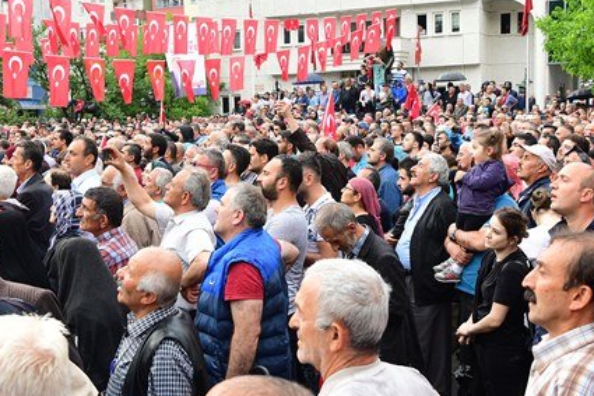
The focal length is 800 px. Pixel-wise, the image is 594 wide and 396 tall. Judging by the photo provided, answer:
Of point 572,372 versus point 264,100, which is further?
point 264,100

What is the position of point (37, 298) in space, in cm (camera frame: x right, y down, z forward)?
(-137, 53, 417)

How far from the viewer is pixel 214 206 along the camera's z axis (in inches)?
259

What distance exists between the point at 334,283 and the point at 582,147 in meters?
6.77

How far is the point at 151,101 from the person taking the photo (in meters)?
41.5

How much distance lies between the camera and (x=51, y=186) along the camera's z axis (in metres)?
7.36

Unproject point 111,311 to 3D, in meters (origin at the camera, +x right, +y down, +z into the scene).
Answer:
(-1.07, 0.65, 4.56)

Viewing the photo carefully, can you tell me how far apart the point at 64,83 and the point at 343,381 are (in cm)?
1528

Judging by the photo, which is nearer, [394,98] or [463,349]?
[463,349]

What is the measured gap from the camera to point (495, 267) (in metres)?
5.14

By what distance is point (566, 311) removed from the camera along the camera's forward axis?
2928mm

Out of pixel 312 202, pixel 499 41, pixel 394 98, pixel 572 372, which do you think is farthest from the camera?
pixel 499 41

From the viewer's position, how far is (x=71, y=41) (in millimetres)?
18628

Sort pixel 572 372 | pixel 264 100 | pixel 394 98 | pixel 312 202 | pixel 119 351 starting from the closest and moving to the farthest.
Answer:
pixel 572 372, pixel 119 351, pixel 312 202, pixel 394 98, pixel 264 100

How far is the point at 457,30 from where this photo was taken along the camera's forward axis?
4545cm

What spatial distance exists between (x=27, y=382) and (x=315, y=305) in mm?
1028

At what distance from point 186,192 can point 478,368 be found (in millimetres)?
2278

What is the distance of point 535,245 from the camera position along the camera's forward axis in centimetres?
520

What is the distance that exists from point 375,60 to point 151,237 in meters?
22.8

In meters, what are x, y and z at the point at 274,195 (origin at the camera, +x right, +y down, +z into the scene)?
(-0.16, -0.02, 5.62)

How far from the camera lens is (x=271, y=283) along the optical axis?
4254 mm

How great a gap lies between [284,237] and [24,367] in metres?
3.28
